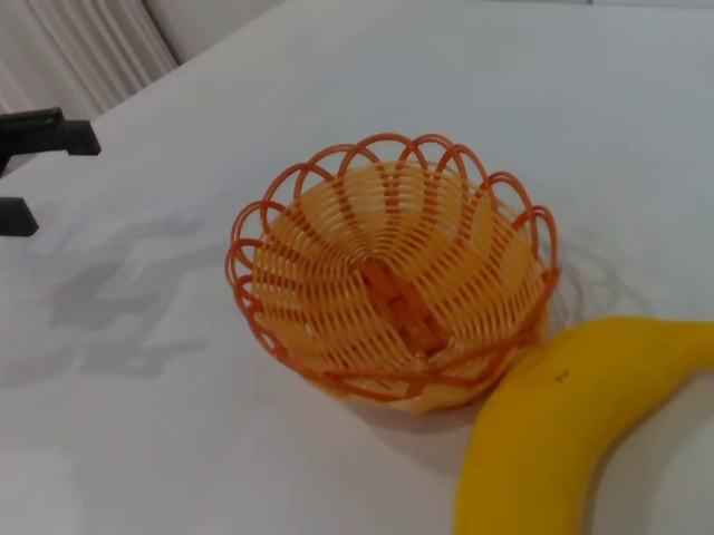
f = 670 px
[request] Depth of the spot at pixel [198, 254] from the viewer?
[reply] About 41.3 cm.
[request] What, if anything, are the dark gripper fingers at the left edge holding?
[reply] The gripper fingers are not holding anything.
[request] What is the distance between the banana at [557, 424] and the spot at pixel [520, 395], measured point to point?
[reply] Straight line: 1.5 cm.
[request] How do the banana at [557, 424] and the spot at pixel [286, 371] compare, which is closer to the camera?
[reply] Should be the banana at [557, 424].
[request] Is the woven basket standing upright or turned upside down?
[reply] The basket is upright, with its open side facing up.
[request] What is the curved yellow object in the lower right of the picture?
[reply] It is a banana.
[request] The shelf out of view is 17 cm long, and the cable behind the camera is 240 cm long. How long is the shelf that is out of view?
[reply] 17 cm
